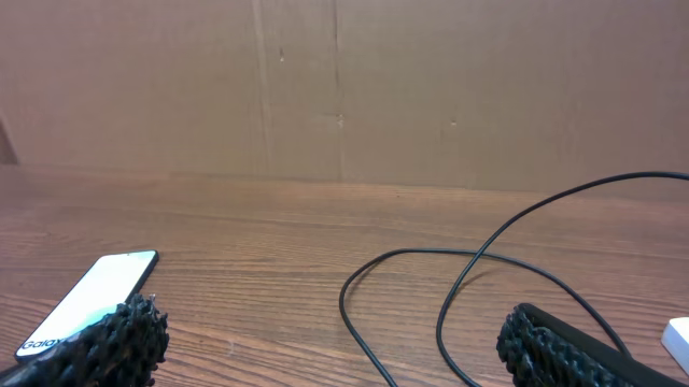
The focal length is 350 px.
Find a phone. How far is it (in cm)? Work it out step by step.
Pixel: (113, 280)
Endpoints: (41, 352), (141, 251)
Size in the image = √((141 − 41)² + (352 − 251)²) = 142 px
Actual size ≈ 14.9 cm
Distance = focal length × actual size / size in the image = 350 × 14.9 / 142 = 36.7 cm
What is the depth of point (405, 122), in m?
0.590
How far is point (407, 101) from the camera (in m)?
0.575
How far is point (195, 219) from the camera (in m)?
0.549
